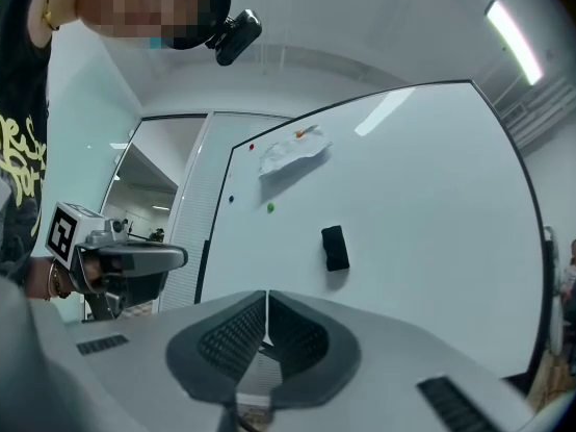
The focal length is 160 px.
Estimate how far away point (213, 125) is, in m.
1.426
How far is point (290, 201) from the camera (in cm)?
53.6
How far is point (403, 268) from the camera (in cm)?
28.0
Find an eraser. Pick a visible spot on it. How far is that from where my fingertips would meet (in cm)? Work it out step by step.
Where the fingertips would meet: pixel (257, 288), depth ≈ 10.7 cm
Eraser: pixel (335, 247), depth ≈ 36.2 cm
Forward = object depth - fingertip depth = 36.2 - 10.7 = 25.5 cm
Right of the fingertips ≈ 17.2 cm
Down from the fingertips ≈ 2.8 cm
Distance = √(forward² + right² + down²) = √(25.5² + 17.2² + 2.8²) = 30.9 cm
